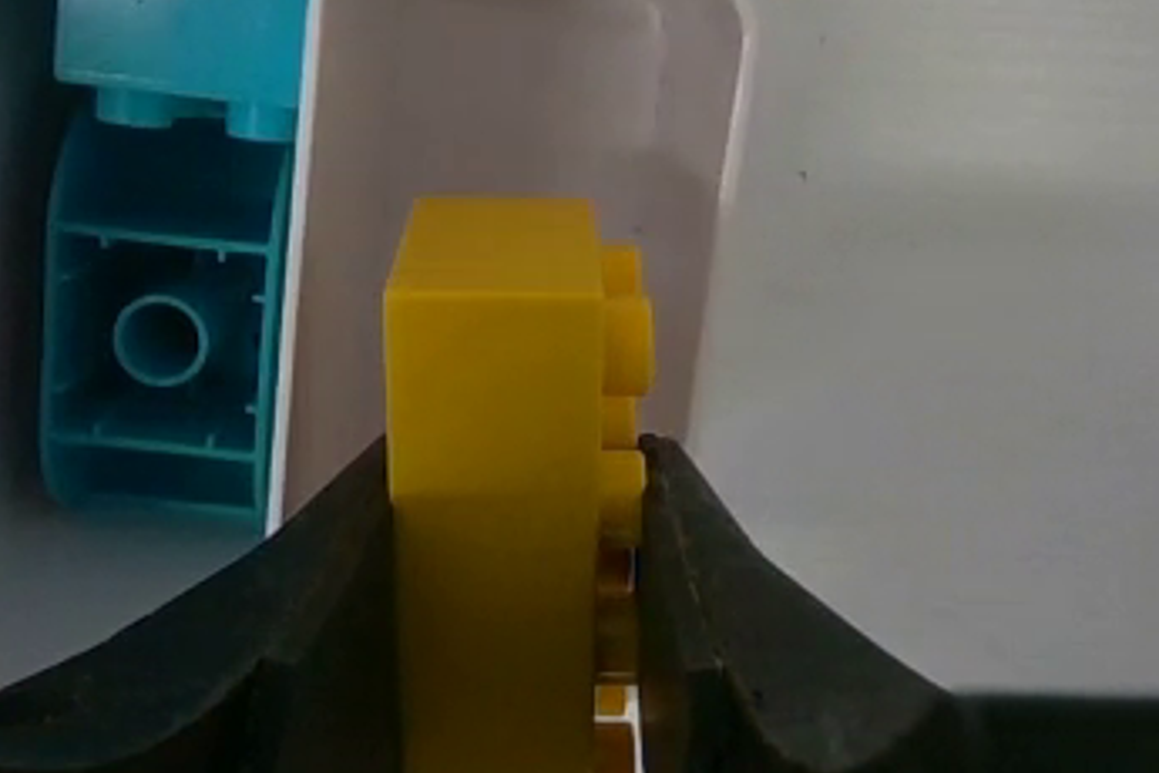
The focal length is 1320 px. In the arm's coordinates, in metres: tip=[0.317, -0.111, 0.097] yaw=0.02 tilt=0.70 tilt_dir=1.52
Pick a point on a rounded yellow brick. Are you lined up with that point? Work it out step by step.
Rounded yellow brick: pixel (626, 314)
Spot straight below the gripper: (525, 465)
Error right in the picture ≈ 0.010 m
Error up in the picture ≈ 0.020 m
Picture right, in the arm's axes = (cos(yaw), sin(yaw)) = (cos(0.02), sin(0.02)) = (1.000, 0.020)
Picture up, in the arm's axes = (-sin(yaw), cos(yaw)) = (-0.020, 1.000)
Move = error right * picture right + error up * picture up = 0.010 * (1.000, 0.020) + 0.020 * (-0.020, 1.000) = (0.010, 0.020) m
Target = tip + move = (0.317, -0.111) + (0.010, 0.020) = (0.327, -0.091) m
Distance to move = sqrt(0.010^2 + 0.020^2) = 0.022 m
Lined up (within 0.02 m)? 0.022 >= 0.02, so no
